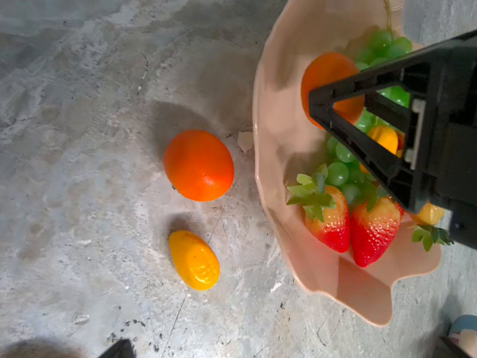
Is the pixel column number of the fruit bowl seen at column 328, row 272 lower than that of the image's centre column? no
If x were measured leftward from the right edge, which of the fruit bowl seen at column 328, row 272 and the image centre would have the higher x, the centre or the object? the centre
